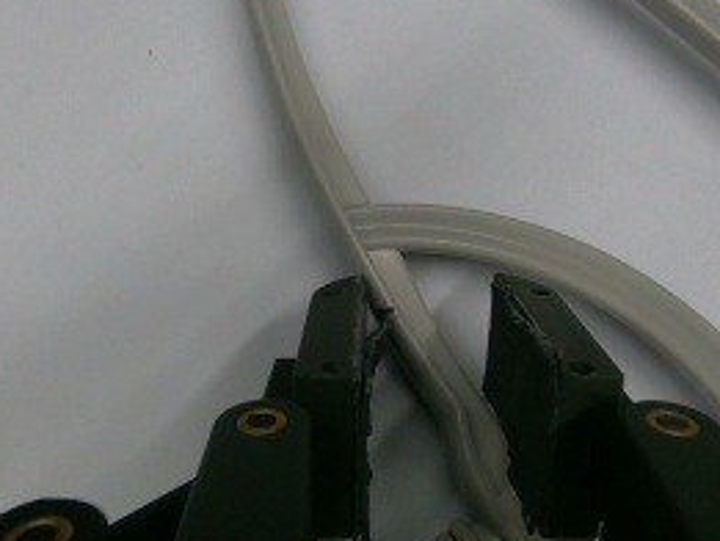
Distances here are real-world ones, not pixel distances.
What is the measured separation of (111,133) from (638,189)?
0.13 meters

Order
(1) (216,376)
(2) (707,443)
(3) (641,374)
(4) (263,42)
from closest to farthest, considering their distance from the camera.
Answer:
(2) (707,443) → (3) (641,374) → (1) (216,376) → (4) (263,42)

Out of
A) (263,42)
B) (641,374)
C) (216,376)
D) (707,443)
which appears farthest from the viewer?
(263,42)

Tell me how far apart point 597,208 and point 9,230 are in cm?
14.0

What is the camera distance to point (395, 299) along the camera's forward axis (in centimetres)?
11.0

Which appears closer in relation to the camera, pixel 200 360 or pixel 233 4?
pixel 200 360

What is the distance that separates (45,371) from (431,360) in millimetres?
87

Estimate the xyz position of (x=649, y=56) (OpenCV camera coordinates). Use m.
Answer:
(0.075, -0.055, 0.153)

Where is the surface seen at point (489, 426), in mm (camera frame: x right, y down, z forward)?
(21, 26, 96)

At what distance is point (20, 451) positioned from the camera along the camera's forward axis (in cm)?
12.5

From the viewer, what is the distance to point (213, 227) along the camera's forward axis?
5.64 inches

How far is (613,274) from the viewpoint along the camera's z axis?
0.355ft

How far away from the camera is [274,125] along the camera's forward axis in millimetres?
153

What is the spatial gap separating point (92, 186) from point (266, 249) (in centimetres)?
4.8

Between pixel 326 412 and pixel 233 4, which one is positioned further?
pixel 233 4

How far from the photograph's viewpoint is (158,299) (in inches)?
5.41

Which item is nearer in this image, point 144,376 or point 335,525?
point 335,525

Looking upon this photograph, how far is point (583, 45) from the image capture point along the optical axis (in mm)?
155

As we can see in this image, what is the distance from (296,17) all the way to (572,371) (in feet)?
0.42

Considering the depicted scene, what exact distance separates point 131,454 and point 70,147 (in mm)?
80

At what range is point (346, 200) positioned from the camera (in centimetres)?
13.1

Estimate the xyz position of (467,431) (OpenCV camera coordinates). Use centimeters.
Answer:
(1.8, 2.6, 9.6)

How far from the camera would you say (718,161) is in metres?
0.14
